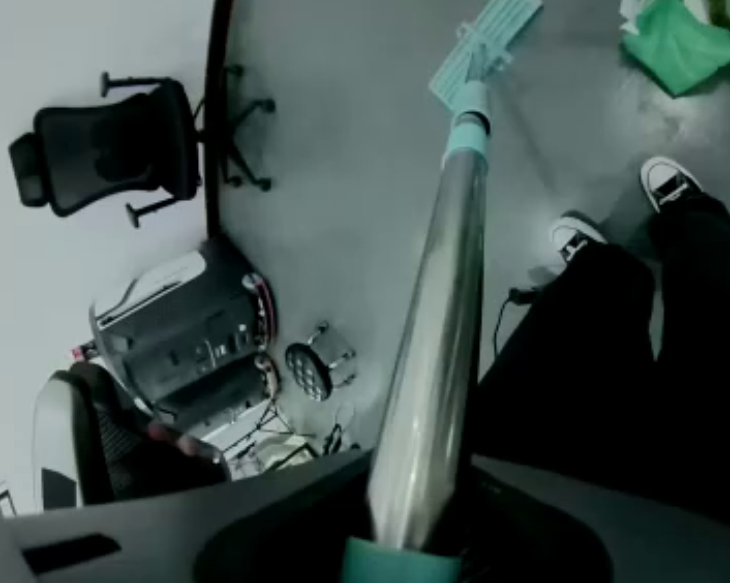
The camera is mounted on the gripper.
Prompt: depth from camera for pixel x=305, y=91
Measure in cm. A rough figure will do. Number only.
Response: 115

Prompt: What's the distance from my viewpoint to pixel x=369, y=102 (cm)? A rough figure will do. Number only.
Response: 95

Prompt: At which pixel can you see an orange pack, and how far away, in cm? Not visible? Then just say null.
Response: null

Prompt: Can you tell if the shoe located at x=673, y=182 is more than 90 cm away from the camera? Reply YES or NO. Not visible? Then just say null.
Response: NO

